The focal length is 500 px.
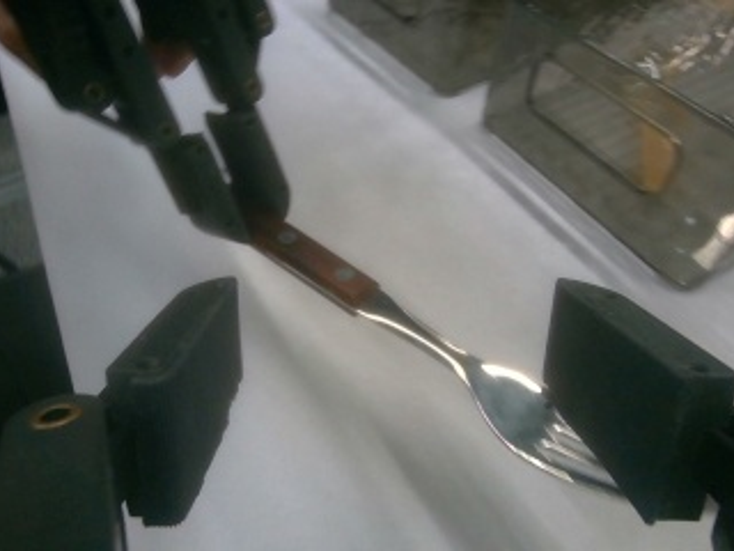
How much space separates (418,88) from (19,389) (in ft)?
0.99

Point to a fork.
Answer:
(414, 329)

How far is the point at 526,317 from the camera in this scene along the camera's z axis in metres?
0.22

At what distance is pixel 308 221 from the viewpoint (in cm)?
25.7

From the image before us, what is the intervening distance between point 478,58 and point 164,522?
1.021 ft

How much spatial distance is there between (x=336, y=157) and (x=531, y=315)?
0.458 feet

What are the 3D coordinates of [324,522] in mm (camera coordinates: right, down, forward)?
(-15, 85, 172)

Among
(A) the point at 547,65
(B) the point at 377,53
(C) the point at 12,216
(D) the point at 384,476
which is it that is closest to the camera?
(D) the point at 384,476

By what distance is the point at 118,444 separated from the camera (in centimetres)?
6.4

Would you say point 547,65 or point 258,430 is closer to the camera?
point 258,430

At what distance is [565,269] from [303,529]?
6.39 inches

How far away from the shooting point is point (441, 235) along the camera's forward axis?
0.25 meters

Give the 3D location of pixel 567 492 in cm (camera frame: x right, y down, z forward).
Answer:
(7.1, 7.7, 17.9)

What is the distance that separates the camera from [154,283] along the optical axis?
231mm

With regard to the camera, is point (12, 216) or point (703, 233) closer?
point (703, 233)

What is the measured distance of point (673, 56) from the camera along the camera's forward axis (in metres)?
0.35

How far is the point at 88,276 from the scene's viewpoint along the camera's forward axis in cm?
23.4

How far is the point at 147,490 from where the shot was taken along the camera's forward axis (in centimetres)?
6.8
